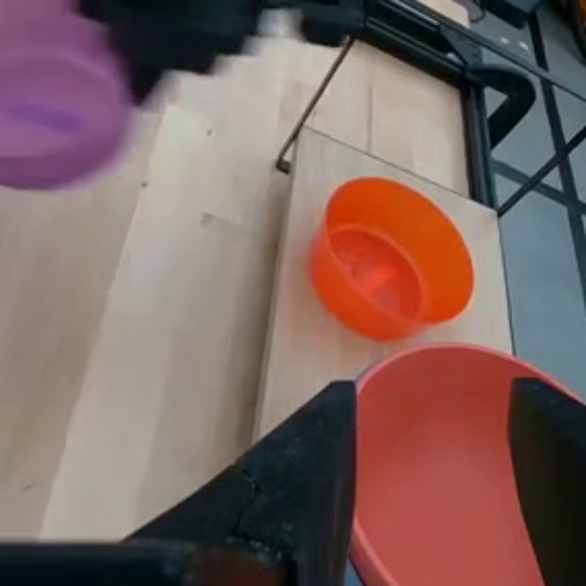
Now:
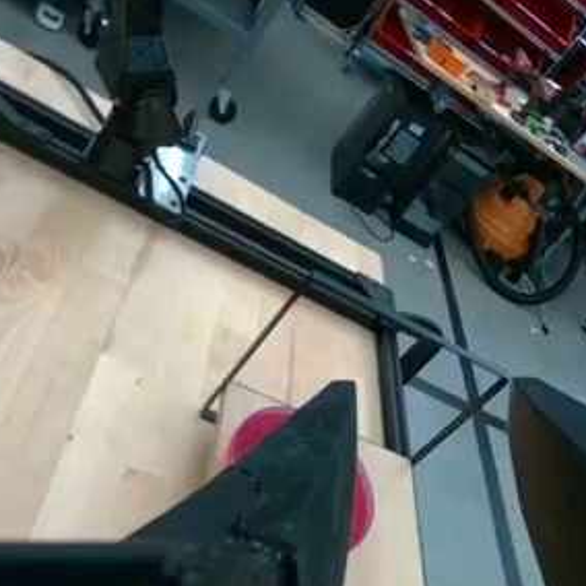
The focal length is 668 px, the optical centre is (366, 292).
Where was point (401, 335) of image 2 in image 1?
[489, 91]
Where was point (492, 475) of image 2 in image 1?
[585, 265]
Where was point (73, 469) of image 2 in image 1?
[150, 214]
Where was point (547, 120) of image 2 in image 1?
out of view
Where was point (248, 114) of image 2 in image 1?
out of view
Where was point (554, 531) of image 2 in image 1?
on the gripper
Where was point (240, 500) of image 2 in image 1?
on the gripper
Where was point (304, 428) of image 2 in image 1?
on the gripper
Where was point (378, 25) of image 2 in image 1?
out of view
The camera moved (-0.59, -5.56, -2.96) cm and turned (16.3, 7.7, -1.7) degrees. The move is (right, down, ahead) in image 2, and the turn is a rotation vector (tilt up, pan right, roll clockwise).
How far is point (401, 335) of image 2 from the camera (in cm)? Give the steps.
Match in image 1: (489, 91)
Lens distortion: small
Without the rotation = (489, 91) rotated by (-16.3, -7.7, 1.7) degrees = (397, 291)
Shift in y = 291 − 335 = -44 px
Pixels from centre = 291 − 292 = -1 px
Depth = (focal length × move down − pixels from centre × move ahead) / shift = (668 × (-5.56) − (-1) × (-2.96)) / (-44) = (-3714.08 − 2.96) / (-44) = -3717.04 / (-44) = 84.5 cm
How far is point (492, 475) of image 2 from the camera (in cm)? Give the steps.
Match in image 1: (585, 265)
Lens distortion: small
Without the rotation = (585, 265) rotated by (-16.3, -7.7, 1.7) degrees = (492, 461)
Shift in y = 461 − 475 = -14 px
Pixels from centre = 461 − 292 = 169 px
Depth = (focal length × move down − pixels from centre × move ahead) / shift = (668 × (-5.56) − 169 × (-2.96)) / (-14) = (-3714.08 − (-500.24)) / (-14) = -3213.84 / (-14) = 229.6 cm
